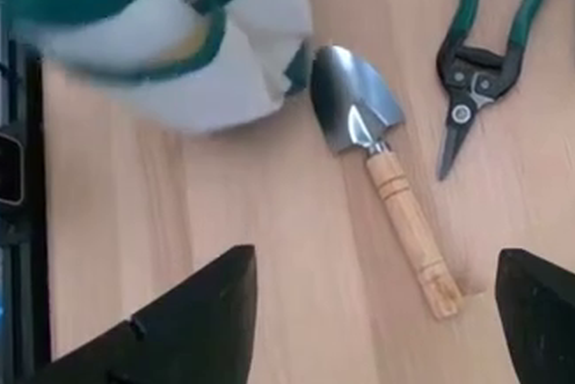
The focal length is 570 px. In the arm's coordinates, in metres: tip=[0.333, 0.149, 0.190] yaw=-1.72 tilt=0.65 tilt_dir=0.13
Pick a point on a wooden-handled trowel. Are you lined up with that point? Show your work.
Wooden-handled trowel: pixel (384, 171)
Where the gripper would land if lowered straight down: (428, 310)
Error right in the image ≈ -0.021 m
Error up in the image ≈ 0.074 m
Image right, in the arm's axes = (cos(yaw), sin(yaw)) = (cos(-1.72), sin(-1.72)) = (-0.149, -0.989)
Image up, in the arm's axes = (-sin(yaw), cos(yaw)) = (0.989, -0.149)
Move = error right × image right + error up × image up = -0.021 × (-0.149, -0.989) + 0.074 × (0.989, -0.149) = (0.076, 0.010) m
Target = tip + move = (0.333, 0.149) + (0.076, 0.010) = (0.409, 0.159) m
Distance to move = √(0.076² + 0.010²) = 0.077 m
Lined up (within 0.02 m)? 0.077 ≥ 0.02, so no
